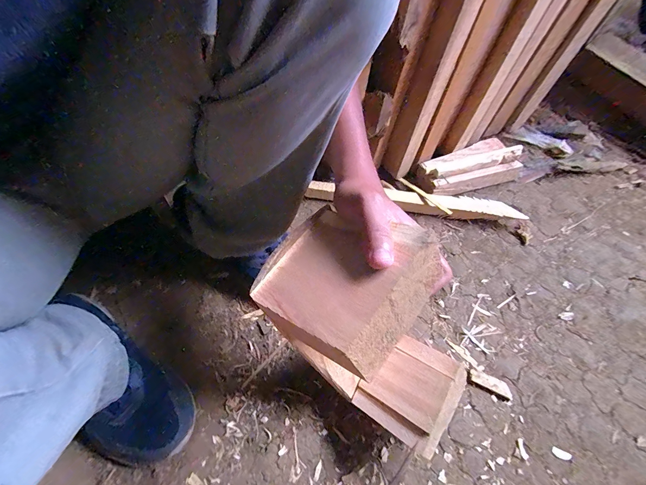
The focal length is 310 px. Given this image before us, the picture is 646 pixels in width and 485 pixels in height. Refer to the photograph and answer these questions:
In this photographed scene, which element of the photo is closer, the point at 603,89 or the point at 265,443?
the point at 265,443

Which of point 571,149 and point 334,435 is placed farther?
point 571,149

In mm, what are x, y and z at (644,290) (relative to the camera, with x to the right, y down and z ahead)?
(544, 80, 519)

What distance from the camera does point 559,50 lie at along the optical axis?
593 millimetres

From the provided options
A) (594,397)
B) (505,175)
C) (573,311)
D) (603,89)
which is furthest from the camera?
(603,89)

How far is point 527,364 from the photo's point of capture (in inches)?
18.26

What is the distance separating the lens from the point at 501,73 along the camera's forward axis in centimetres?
54.6

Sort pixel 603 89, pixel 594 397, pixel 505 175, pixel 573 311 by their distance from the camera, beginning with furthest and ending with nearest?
pixel 603 89
pixel 505 175
pixel 573 311
pixel 594 397

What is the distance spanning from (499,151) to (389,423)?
53.9cm

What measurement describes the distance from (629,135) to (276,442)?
963 mm

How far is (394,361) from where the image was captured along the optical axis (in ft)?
1.31

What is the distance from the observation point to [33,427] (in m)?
0.24

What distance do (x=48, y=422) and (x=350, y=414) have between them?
334 mm

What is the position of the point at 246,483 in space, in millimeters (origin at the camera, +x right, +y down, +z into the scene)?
(-99, 310, 395)

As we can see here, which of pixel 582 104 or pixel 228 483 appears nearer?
pixel 228 483

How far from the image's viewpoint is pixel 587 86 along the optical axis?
2.429 feet

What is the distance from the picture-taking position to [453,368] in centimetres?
36.4

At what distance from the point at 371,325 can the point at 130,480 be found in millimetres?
424

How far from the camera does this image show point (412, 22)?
0.41m

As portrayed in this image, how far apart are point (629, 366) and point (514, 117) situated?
1.788 ft

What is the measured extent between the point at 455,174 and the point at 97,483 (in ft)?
2.37

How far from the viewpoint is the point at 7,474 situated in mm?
207

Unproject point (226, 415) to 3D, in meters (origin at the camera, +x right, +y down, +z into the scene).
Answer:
(-0.136, 0.242, 0.432)
